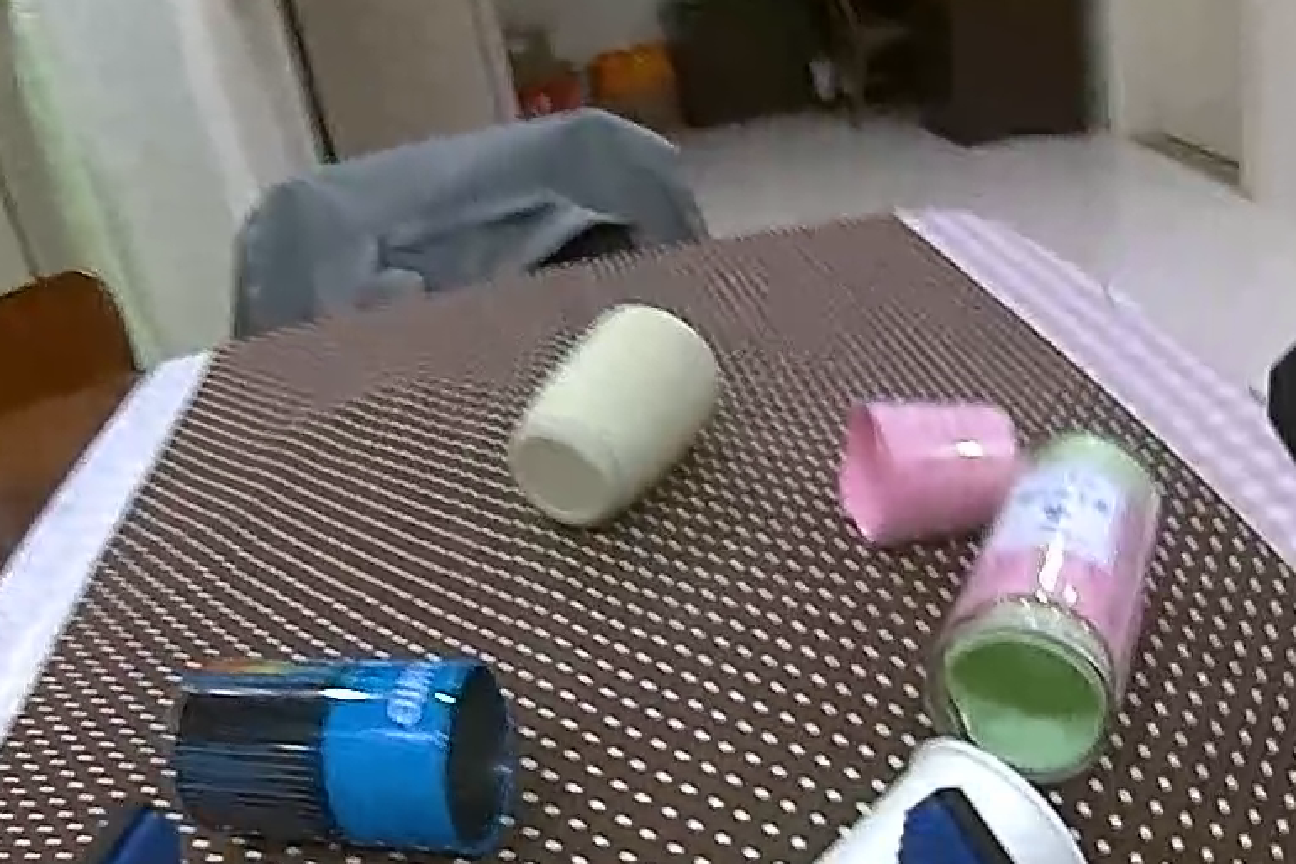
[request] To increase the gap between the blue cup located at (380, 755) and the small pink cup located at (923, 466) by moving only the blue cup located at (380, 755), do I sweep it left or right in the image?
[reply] left
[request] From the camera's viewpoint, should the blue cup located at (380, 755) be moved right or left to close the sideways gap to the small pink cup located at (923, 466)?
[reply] right
